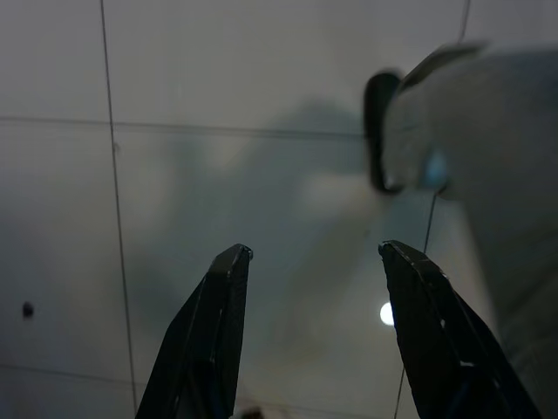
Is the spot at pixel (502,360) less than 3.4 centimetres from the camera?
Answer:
No.
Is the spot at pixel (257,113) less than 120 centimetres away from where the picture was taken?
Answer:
Yes.
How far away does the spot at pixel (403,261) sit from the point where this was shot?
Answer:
Roughly 9.6 centimetres.
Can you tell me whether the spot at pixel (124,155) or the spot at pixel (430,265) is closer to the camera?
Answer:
The spot at pixel (430,265).
